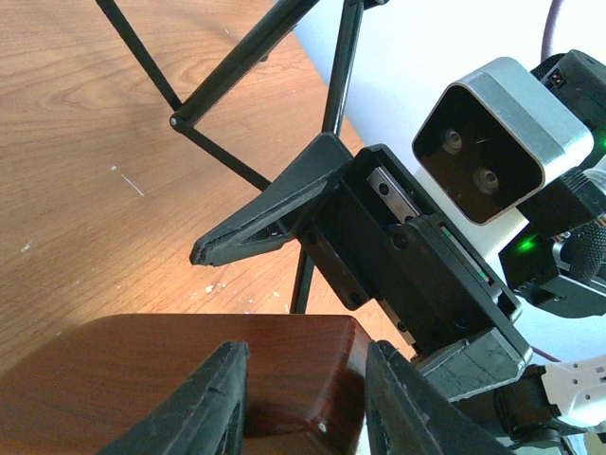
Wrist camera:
The distance from the camera to the spot at pixel (511,389) is 48.2 cm.
Out of the spot at pixel (472,252) and the spot at pixel (464,357), the one further from the camera is the spot at pixel (472,252).
Between the spot at pixel (510,24) and the spot at pixel (59,255), the object deeper in the scene is the spot at pixel (510,24).
The direct distance between the spot at pixel (543,99) and the spot at pixel (511,389) works out to 49.3 cm.
By my estimate, the spot at pixel (253,341) is 12.1 cm from the camera.
By my estimate, the spot at pixel (543,99) is 11.0 cm from the camera.
